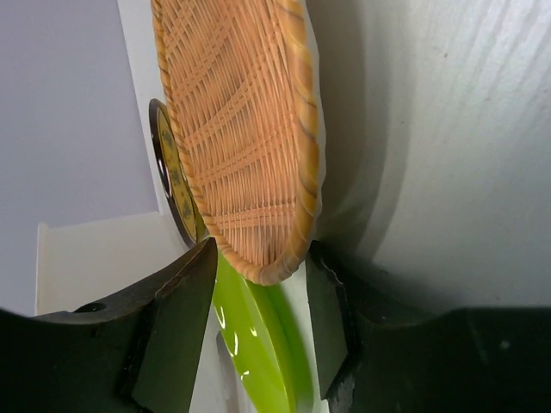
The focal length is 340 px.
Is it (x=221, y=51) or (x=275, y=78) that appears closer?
(x=275, y=78)

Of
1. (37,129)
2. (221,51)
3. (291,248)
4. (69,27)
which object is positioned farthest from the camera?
(37,129)

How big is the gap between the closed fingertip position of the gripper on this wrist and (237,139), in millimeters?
58

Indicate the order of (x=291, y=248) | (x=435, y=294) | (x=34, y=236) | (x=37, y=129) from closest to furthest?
(x=435, y=294), (x=291, y=248), (x=37, y=129), (x=34, y=236)

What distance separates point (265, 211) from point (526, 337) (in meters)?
0.13

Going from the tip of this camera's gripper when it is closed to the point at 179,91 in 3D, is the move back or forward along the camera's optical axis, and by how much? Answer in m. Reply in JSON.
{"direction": "forward", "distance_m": 0.065}

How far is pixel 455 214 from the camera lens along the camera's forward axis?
8.1cm

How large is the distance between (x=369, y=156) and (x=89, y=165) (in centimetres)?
58.8

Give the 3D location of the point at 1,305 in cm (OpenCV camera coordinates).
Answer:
(-53.5, 18.2, 65.0)

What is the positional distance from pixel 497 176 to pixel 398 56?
3.8 centimetres

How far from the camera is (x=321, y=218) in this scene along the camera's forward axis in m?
0.14

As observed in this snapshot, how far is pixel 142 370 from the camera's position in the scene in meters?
0.07

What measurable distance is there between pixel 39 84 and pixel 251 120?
47.4cm

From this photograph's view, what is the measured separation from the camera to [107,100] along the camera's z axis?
527 millimetres

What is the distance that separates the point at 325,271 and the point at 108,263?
35.4 cm

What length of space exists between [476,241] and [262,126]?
0.10 metres

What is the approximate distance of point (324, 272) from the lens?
0.11 metres

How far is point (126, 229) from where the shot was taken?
44.9 centimetres

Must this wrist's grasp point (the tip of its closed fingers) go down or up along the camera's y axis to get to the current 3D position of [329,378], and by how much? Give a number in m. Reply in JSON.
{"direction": "down", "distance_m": 0.029}

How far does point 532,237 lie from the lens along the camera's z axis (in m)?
0.07

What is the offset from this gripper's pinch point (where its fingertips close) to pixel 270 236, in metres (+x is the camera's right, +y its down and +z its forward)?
(0.004, -0.005, 0.004)

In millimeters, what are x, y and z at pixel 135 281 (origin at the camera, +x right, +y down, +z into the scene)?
(-154, 77, 369)

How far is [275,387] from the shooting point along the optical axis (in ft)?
0.81

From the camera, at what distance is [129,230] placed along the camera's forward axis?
448 millimetres

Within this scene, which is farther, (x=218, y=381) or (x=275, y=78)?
(x=218, y=381)

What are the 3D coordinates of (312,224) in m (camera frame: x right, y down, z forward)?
(0.011, 0.004, 0.105)

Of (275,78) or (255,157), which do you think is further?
(255,157)
